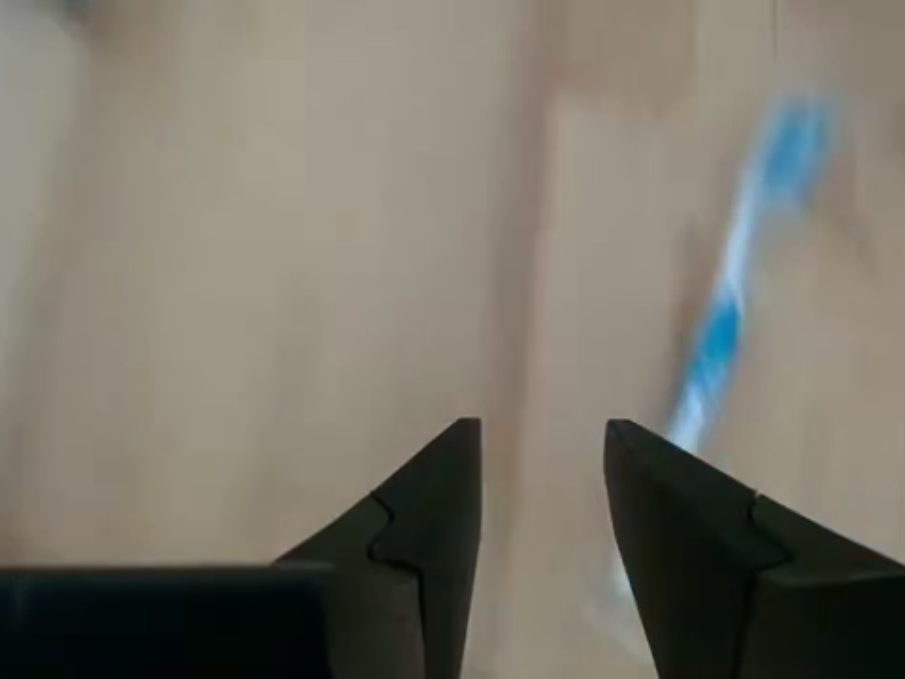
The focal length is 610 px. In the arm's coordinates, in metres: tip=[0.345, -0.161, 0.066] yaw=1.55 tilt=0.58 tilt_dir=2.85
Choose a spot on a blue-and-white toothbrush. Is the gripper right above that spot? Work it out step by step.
Blue-and-white toothbrush: at (734, 323)
Going straight down, the gripper lands at: (486, 459)
Gap right in the picture ≈ 0.079 m
Gap up in the picture ≈ 0.043 m
Picture right, in the arm's axes = (cos(yaw), sin(yaw)) = (cos(1.55), sin(1.55)) = (0.021, 1.000)
Picture up, in the arm's axes = (-sin(yaw), cos(yaw)) = (-1.000, 0.021)
Move = gap right × picture right + gap up × picture up = 0.079 × (0.021, 1.000) + 0.043 × (-1.000, 0.021) = (-0.041, 0.080) m
Target = tip + move = (0.345, -0.161) + (-0.041, 0.080) = (0.304, -0.081) m
Distance to move = √((-0.041)² + 0.080²) = 0.090 m
Lined up (within 0.02 m)? 0.090 ≥ 0.02, so no
